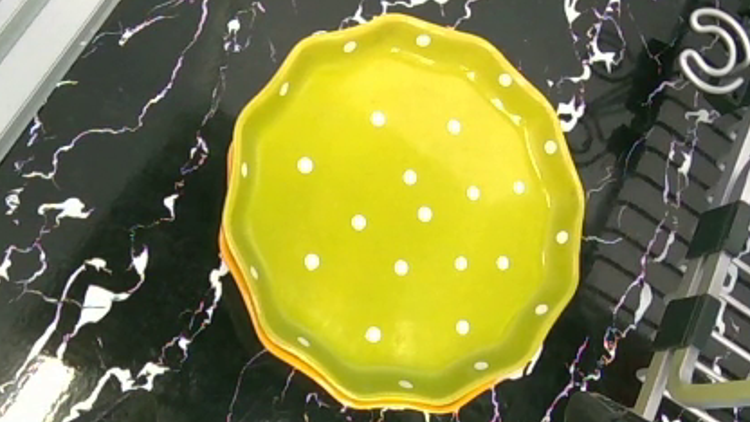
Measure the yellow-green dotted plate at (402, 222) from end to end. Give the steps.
True size ≈ 19.6 cm
Edges: (388, 407), (416, 20)
Apparent size = √((416 − 388)² + (407 − 20)²) = 388 px
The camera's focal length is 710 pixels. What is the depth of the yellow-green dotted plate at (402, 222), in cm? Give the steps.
Distance = focal length × true size / apparent size = 710 × 19.6 / 388 = 35.9 cm
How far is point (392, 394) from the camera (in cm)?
35.1
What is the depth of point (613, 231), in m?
0.438
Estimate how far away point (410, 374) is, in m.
0.363
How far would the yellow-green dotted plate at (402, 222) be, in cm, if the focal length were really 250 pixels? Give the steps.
Distance = focal length × true size / apparent size = 250 × 19.6 / 388 = 12.6 cm
